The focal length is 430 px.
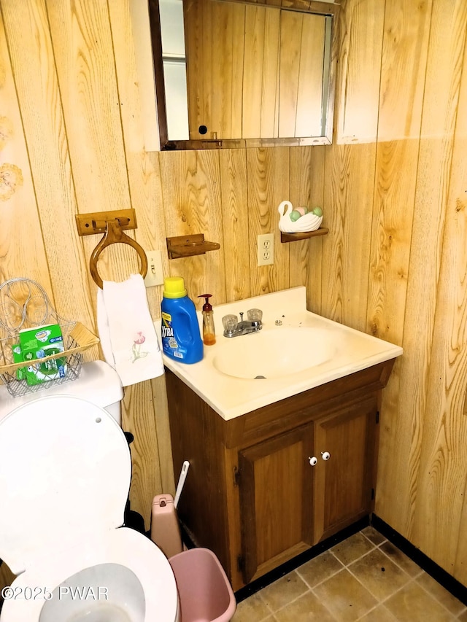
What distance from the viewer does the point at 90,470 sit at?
1.17m

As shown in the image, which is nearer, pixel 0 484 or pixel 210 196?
pixel 0 484

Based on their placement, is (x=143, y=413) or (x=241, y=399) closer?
(x=241, y=399)

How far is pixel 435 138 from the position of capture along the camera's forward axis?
3.95ft

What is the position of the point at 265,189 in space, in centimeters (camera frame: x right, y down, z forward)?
(12, -45, 159)

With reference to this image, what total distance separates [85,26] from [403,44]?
2.94 feet

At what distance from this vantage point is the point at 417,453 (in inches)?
57.9

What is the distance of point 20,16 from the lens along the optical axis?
1.11 metres

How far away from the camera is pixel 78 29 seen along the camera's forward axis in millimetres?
1180

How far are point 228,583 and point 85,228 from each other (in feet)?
3.73

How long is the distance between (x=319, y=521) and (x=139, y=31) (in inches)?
64.8

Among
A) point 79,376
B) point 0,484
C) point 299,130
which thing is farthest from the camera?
point 299,130

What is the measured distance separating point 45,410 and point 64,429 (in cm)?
7

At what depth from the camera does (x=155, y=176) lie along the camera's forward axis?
139 centimetres

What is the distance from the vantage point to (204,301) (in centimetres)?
159

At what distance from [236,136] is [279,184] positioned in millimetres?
295

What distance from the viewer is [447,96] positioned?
1.15 meters

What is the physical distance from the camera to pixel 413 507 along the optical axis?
1.53 m

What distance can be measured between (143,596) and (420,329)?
109 cm

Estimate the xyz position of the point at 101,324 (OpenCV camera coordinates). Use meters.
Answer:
(-0.41, 0.04, 1.36)

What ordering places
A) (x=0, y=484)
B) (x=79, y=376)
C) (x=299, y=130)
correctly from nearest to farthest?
(x=0, y=484) → (x=79, y=376) → (x=299, y=130)

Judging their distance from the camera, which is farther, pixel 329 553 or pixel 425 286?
pixel 329 553

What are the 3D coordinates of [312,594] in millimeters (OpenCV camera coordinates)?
(269, 966, 1471)
